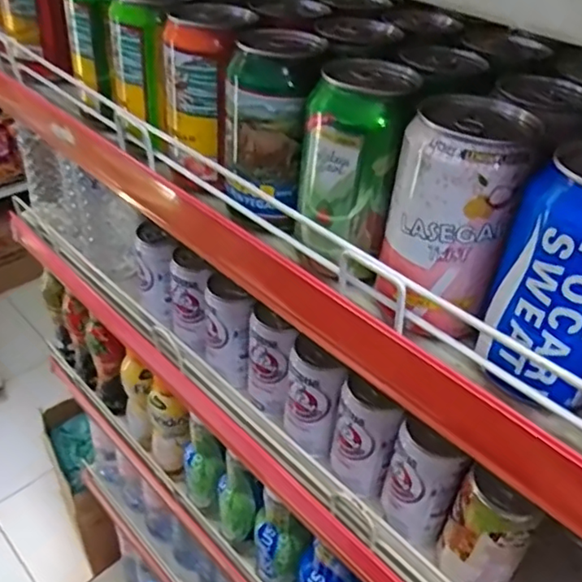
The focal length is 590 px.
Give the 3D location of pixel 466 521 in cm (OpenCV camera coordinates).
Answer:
(11.3, 14.9, 38.1)

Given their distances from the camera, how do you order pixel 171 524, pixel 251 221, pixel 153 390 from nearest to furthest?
pixel 251 221 → pixel 153 390 → pixel 171 524

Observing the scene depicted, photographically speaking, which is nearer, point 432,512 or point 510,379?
point 510,379

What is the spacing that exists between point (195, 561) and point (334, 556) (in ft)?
1.545

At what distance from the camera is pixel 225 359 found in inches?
21.01

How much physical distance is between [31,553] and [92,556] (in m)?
0.462

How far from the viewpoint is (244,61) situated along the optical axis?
34.4cm

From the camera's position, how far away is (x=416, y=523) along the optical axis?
42.9cm

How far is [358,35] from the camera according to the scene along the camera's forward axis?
377 mm

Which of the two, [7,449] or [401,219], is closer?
[401,219]

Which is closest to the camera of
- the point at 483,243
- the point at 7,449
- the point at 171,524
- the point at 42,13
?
the point at 483,243

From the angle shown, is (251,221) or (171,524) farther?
(171,524)

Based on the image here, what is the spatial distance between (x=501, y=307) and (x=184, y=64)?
0.249 metres

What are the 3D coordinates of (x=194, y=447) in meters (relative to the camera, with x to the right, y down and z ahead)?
(-0.105, 0.170, 0.649)

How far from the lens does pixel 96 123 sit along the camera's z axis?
1.680 feet

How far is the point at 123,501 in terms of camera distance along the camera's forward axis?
3.446 ft

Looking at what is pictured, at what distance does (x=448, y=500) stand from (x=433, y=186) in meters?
0.238

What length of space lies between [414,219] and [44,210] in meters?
0.560

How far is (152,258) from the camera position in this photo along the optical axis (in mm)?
560

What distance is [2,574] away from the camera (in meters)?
1.628

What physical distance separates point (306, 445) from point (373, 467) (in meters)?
0.067

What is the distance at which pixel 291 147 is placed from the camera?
35.4 cm

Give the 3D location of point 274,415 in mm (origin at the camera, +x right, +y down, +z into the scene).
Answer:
(-14, 109, 519)
